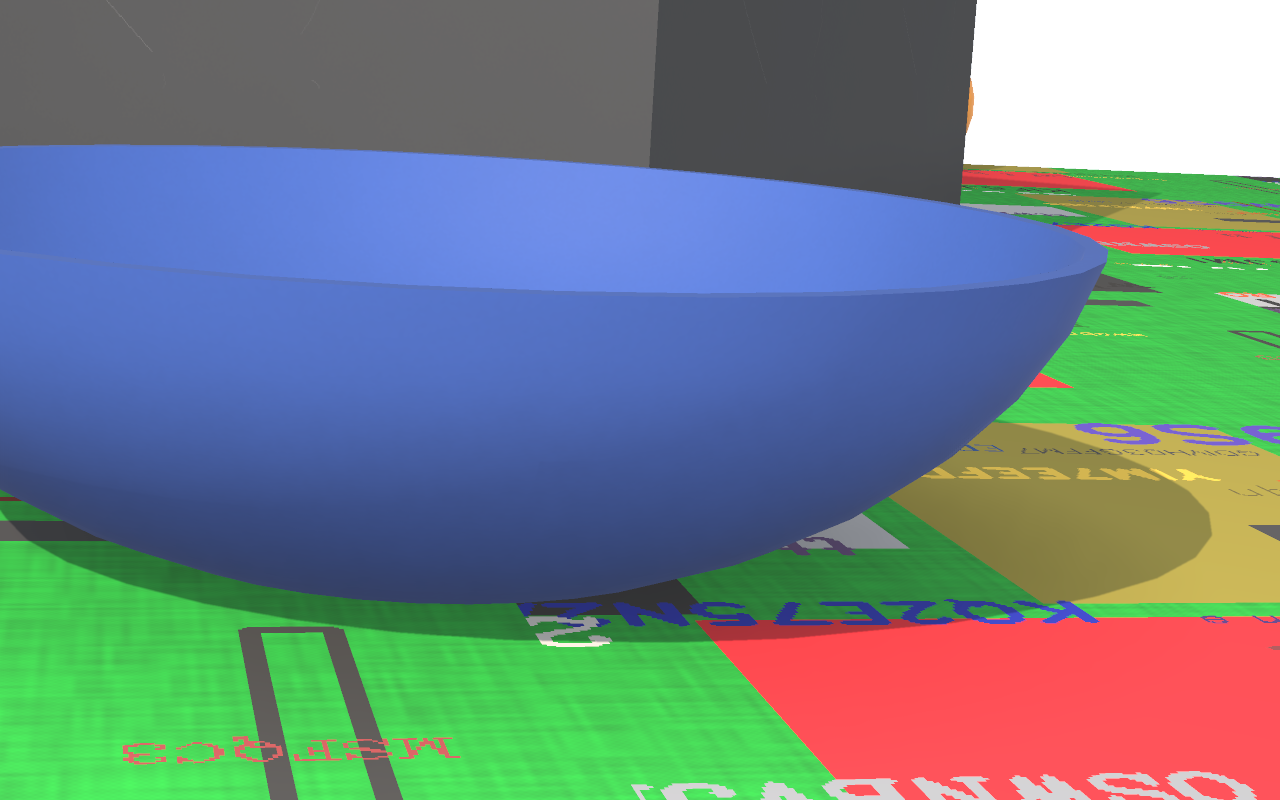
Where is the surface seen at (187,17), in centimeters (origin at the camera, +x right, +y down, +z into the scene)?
(-10.3, -8.7, 51.5)

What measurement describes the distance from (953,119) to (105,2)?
31.3 cm

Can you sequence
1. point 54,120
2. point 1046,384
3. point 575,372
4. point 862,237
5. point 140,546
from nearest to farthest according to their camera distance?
point 575,372 → point 140,546 → point 862,237 → point 1046,384 → point 54,120

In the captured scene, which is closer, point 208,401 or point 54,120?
point 208,401

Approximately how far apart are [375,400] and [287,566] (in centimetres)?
4.0

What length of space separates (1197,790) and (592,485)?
0.231ft

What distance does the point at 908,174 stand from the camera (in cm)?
69.1

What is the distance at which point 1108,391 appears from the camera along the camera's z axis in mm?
473

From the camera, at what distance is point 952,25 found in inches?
28.41

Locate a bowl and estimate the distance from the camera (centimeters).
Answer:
(492, 384), 23.0 centimeters

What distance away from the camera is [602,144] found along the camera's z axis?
1.586ft

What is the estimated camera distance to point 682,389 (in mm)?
235

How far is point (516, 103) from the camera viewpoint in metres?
0.489

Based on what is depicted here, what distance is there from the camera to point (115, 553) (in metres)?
0.296

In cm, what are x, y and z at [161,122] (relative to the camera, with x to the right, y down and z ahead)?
(-11.1, -6.4, 52.2)

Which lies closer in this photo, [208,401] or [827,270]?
[208,401]

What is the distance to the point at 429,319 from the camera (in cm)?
22.5
